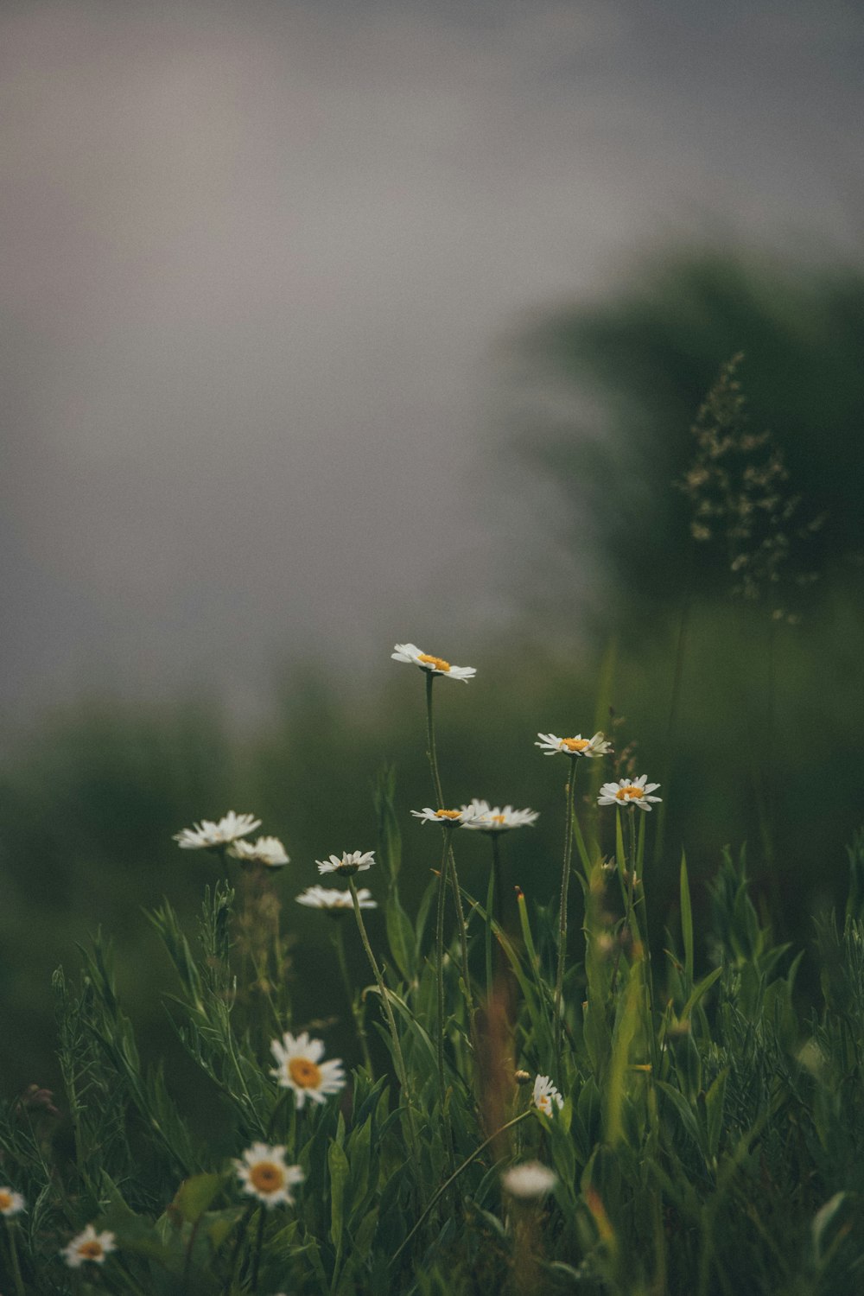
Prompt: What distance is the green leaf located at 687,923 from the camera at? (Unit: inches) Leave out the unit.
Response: 33

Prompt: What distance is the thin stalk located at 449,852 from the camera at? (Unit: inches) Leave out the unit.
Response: 31

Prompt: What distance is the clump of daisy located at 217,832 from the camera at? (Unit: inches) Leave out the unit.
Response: 33

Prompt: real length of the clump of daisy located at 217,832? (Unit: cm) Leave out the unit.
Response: 4

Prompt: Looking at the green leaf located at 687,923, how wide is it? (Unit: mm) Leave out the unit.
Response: 5

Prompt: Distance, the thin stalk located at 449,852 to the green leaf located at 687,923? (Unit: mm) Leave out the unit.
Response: 142

